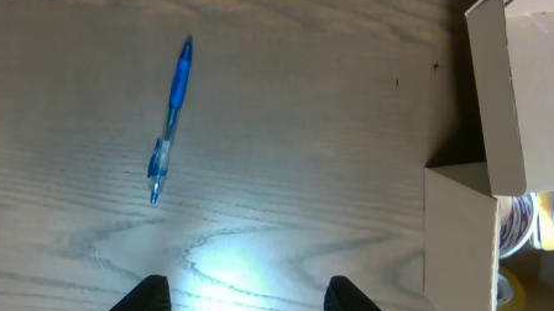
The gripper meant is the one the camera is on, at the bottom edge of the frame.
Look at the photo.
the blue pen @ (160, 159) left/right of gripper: left
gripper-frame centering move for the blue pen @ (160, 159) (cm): left by 7.3, then down by 8.7
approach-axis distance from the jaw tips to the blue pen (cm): 24.4
